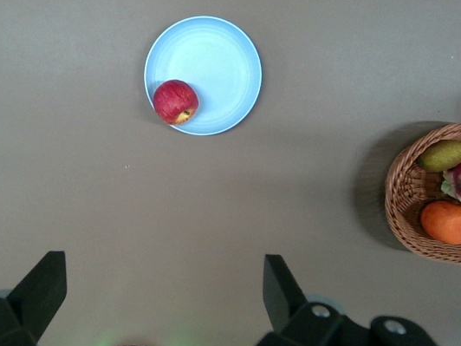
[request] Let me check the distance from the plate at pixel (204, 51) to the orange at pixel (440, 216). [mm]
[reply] Between the plate at pixel (204, 51) and the orange at pixel (440, 216), the distance is 487 mm.
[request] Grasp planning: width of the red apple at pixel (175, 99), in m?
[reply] The breadth of the red apple at pixel (175, 99) is about 0.072 m.
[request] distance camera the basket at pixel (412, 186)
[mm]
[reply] Measured from the camera, the basket at pixel (412, 186) is 601 mm away.
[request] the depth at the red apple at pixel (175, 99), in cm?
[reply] The camera sees the red apple at pixel (175, 99) at a depth of 53.5 cm.
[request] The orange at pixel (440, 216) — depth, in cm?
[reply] The orange at pixel (440, 216) has a depth from the camera of 55.9 cm.
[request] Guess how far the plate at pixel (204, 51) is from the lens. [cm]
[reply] Along the camera's viewing axis, the plate at pixel (204, 51) is 58.2 cm out.
